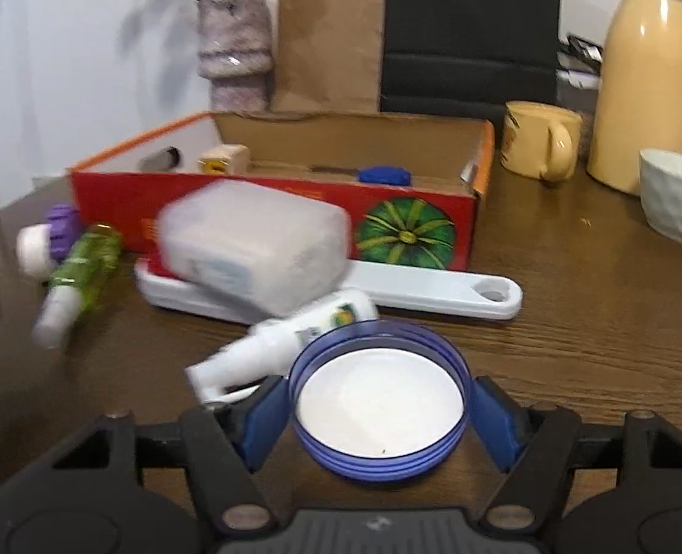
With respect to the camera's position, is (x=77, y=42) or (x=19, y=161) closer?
(x=77, y=42)

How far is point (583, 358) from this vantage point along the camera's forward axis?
221mm

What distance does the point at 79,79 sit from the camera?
96.1 centimetres

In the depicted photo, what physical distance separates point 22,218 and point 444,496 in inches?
21.27

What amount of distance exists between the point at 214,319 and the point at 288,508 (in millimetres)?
136

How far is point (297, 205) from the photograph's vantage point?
0.228 metres

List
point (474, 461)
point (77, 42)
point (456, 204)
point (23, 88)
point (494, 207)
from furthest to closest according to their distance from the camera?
1. point (23, 88)
2. point (77, 42)
3. point (494, 207)
4. point (456, 204)
5. point (474, 461)

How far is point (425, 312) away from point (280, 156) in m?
0.318

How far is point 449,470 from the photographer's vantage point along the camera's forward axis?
0.168 meters

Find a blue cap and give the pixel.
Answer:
(383, 174)

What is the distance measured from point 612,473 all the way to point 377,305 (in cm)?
16.2

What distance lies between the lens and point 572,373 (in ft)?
0.691

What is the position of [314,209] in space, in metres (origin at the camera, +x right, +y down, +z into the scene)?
(-0.013, -0.033, 0.223)

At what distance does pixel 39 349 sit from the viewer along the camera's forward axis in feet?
0.787

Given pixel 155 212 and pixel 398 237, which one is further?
pixel 155 212

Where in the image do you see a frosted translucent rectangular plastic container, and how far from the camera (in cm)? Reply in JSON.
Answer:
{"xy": [253, 245], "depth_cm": 20.4}

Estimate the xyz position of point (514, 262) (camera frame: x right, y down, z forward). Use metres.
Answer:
(0.126, -0.011, 0.313)

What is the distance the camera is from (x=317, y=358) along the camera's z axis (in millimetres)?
158

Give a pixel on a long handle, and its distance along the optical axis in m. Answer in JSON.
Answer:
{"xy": [440, 294], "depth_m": 0.243}

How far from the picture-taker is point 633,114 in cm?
40.7
